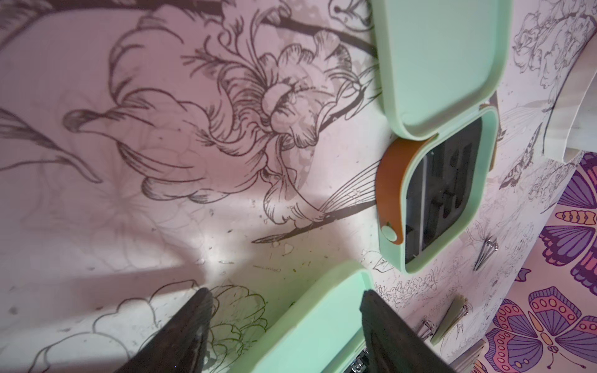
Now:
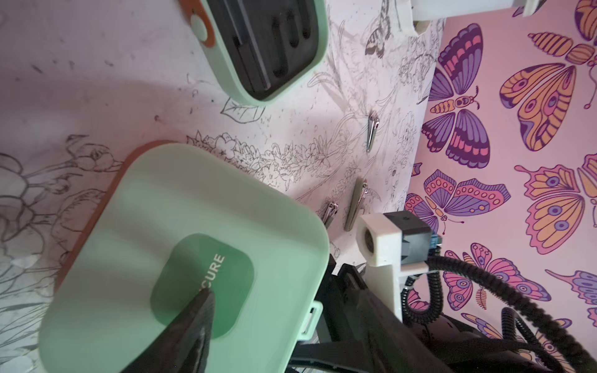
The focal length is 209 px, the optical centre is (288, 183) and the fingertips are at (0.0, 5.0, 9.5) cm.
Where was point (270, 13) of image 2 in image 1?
[432, 193]
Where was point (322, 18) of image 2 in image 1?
[477, 189]
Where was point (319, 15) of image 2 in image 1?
[474, 189]
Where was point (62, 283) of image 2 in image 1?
out of view
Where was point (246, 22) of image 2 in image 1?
[421, 213]
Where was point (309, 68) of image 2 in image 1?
[455, 232]
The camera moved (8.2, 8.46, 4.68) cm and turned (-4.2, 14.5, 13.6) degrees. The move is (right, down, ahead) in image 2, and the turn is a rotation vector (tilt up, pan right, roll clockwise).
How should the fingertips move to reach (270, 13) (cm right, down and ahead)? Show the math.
In image 1: (432, 193)
Lens distortion: small
With the camera's turn undone = (432, 193) rotated by (4.2, -14.5, -13.6) degrees = (362, 153)
Shift in y = 153 - 13 = 140 px
Pixels from centre = 153 - 183 = -30 px
Depth = (focal length × move down - pixels from centre × move ahead) / shift = (209 × 8.46 - (-30) × 4.68) / 140 = (1768.14 - (-140.4)) / 140 = 1908.54 / 140 = 13.6 cm
Right of the camera ≈ -1.2 cm
Down from the camera ≈ -10.4 cm
From the fingertips = (right, down, depth) - fingertips = (-1.2, -10.4, 13.6) - (0.0, 5.0, 9.5) = (-1.2, -15.4, 4.1) cm
If I closed now, would that point be between the fingertips? no
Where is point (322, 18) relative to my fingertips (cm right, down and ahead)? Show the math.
In image 1: (477, 189)
Lens distortion: small
With the camera's turn undone = (477, 189) rotated by (4.2, -14.5, -13.6) degrees = (394, 142)
Shift in y = 142 - 18 = 124 px
Pixels from centre = 142 - 183 = -41 px
Depth = (focal length × move down - pixels from centre × move ahead) / shift = (209 × 8.46 - (-41) × 4.68) / 124 = (1768.14 - (-191.88)) / 124 = 1960.02 / 124 = 15.8 cm
Right of the camera ≈ 2.6 cm
Down from the camera ≈ -11.7 cm
From the fingertips = (right, down, depth) - fingertips = (2.6, -11.7, 15.8) - (0.0, 5.0, 9.5) = (2.6, -16.7, 6.3) cm
If I closed now, would that point be between the fingertips? no
